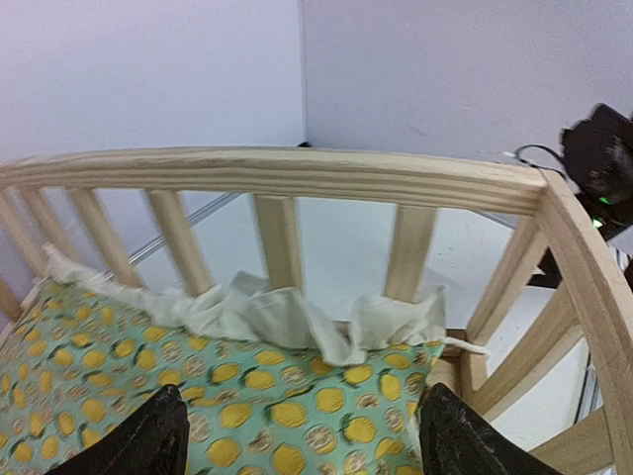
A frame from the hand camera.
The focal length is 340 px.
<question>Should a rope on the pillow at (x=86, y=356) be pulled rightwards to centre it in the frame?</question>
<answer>Yes.</answer>
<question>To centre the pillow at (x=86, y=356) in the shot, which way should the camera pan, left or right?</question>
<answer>Left.</answer>
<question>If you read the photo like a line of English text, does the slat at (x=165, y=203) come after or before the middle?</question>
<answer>Before.</answer>
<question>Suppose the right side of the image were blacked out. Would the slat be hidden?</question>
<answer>No.</answer>
